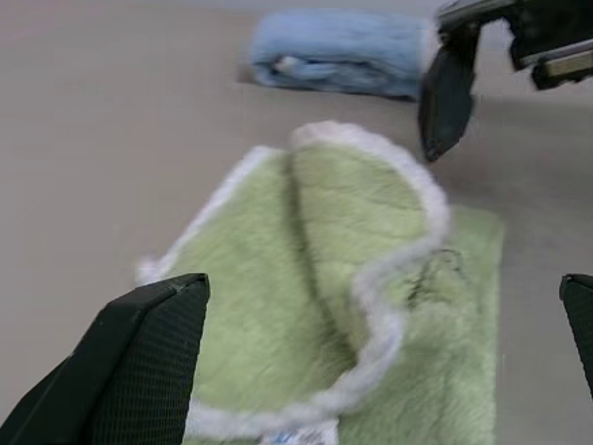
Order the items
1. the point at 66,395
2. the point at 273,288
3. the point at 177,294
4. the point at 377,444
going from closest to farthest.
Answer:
the point at 66,395 < the point at 177,294 < the point at 377,444 < the point at 273,288

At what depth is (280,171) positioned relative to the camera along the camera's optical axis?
0.26 m

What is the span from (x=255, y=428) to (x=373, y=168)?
0.12 m

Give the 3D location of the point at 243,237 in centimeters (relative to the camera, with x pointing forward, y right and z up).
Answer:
(22.6, -2.1, -0.6)

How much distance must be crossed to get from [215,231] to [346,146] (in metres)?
0.07

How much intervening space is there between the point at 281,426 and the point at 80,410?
10.2cm

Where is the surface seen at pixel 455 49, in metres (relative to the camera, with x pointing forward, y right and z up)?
(0.230, 0.069, 0.075)

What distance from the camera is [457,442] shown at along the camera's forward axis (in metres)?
0.15

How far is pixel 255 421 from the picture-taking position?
0.505ft

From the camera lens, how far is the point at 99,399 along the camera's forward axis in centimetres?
6.3

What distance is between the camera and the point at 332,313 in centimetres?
18.6

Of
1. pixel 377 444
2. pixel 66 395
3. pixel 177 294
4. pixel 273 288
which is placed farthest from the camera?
pixel 273 288

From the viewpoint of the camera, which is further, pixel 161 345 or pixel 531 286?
pixel 531 286

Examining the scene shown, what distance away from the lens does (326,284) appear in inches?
7.42

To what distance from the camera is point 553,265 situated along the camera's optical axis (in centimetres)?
24.1

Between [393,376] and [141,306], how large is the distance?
4.38 inches

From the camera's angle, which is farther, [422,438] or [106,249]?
[106,249]

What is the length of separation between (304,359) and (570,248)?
15.6 cm

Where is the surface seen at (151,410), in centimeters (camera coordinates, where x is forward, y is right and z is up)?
(7.5, -2.0, -2.7)

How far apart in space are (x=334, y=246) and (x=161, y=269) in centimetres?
7.1

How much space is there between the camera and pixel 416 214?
0.672ft

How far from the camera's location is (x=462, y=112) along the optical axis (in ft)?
0.71

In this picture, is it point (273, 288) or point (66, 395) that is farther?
point (273, 288)
